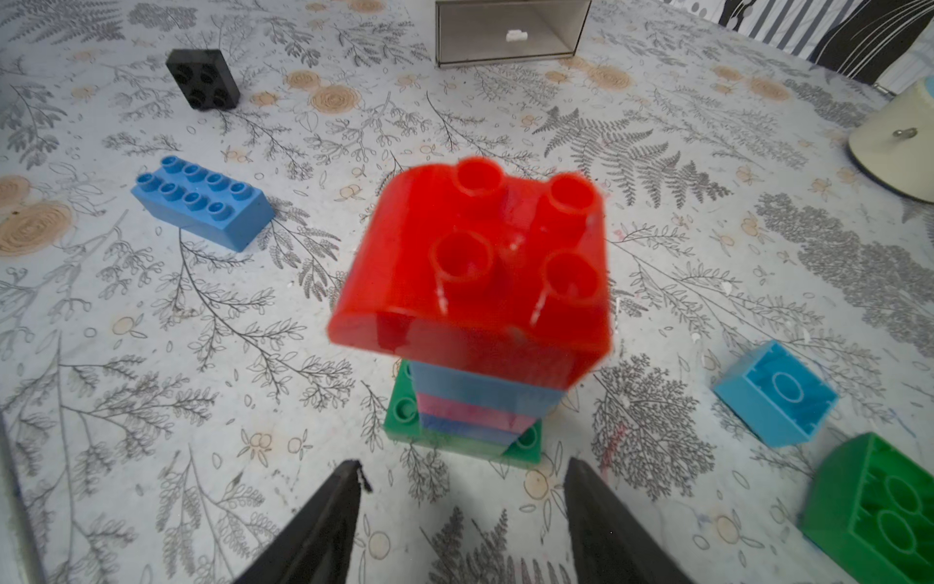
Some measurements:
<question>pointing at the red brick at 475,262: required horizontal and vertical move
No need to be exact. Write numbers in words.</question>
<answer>zero centimetres to the right; seven centimetres up</answer>
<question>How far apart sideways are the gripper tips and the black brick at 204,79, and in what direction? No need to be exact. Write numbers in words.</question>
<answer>nineteen centimetres to the left</answer>
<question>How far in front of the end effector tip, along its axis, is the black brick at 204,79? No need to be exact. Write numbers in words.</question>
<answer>twenty-one centimetres</answer>
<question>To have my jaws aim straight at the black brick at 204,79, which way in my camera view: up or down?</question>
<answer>up</answer>
